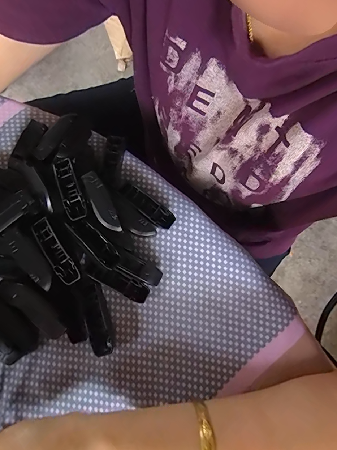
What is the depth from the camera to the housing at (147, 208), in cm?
25.4
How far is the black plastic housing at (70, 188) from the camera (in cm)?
23.4
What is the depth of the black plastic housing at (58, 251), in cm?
22.6
